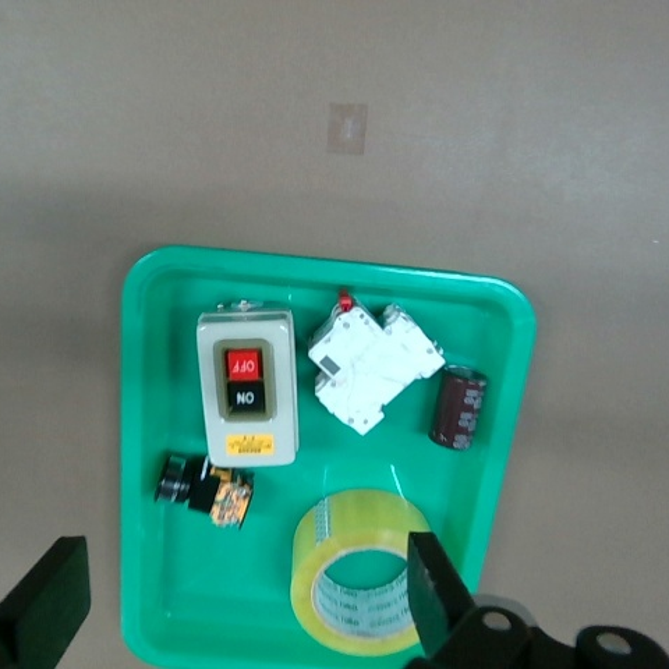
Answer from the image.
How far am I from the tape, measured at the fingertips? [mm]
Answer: 289 mm
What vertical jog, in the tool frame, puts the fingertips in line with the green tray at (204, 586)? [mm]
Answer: down by 160 mm
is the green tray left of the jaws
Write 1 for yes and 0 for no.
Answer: 1
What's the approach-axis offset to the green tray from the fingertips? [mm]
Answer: 259 mm
